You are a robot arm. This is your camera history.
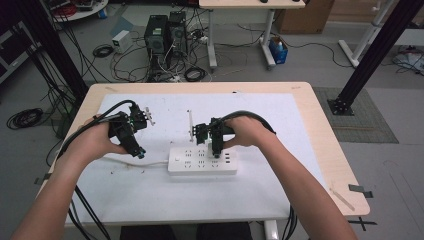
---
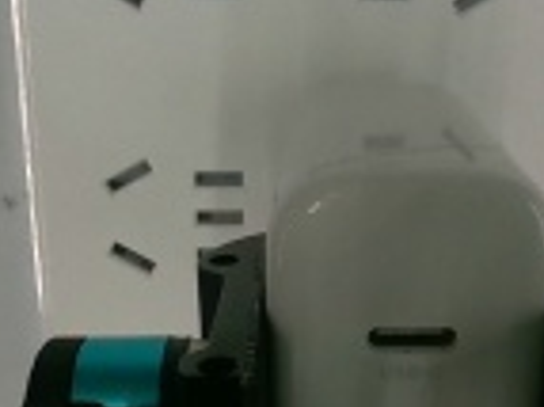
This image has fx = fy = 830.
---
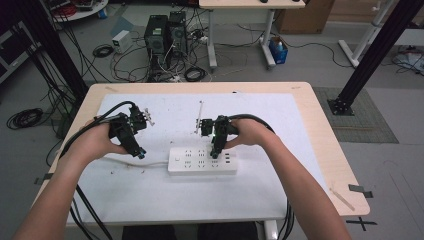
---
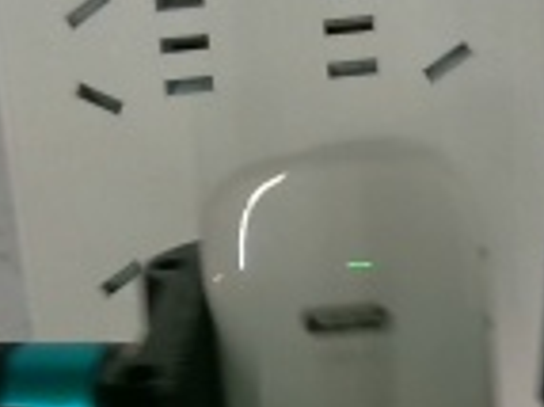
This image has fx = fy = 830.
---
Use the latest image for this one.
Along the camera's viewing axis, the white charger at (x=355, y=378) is four inches out.
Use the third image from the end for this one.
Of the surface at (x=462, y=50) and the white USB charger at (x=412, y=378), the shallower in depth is the white USB charger at (x=412, y=378).
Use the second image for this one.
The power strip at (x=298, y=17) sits five inches from the camera.
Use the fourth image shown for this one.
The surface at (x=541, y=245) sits five inches from the camera.
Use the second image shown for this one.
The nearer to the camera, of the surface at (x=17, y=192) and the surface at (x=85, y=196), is the surface at (x=85, y=196).
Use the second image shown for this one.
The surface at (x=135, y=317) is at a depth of six inches.
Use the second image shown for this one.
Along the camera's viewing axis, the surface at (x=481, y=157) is three inches out.
